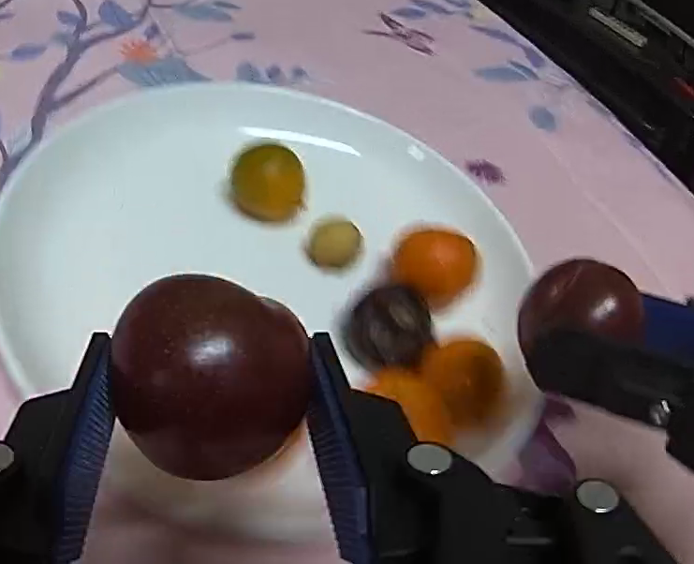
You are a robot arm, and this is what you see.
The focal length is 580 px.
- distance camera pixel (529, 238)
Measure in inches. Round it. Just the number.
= 14
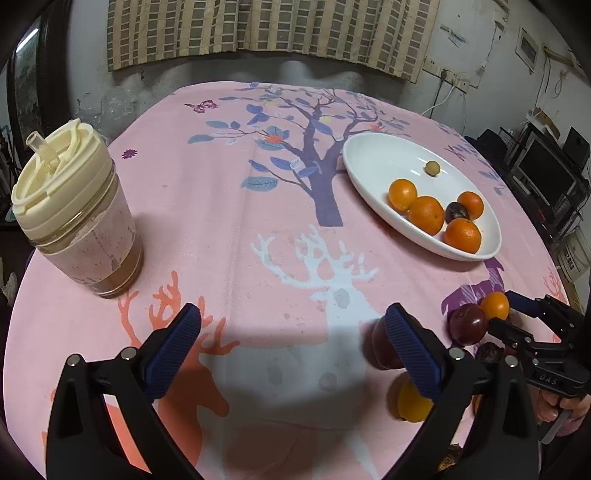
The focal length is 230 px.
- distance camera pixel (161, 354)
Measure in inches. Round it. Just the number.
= 3
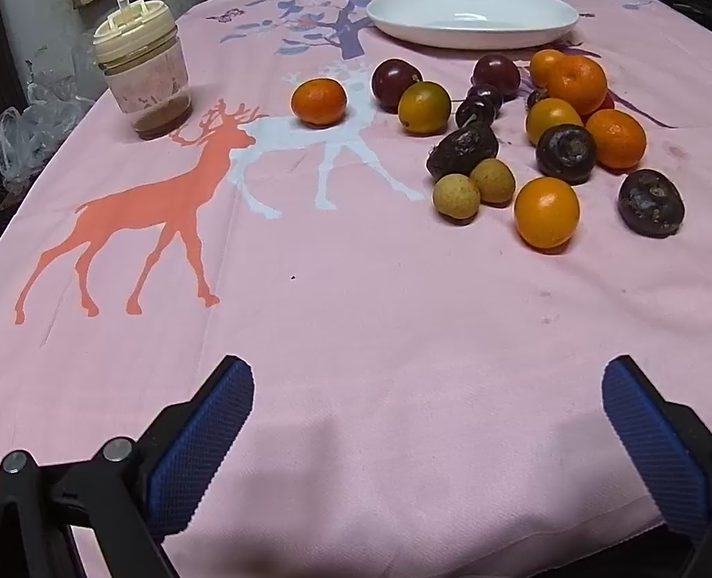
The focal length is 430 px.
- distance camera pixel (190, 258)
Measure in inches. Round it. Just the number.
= 9
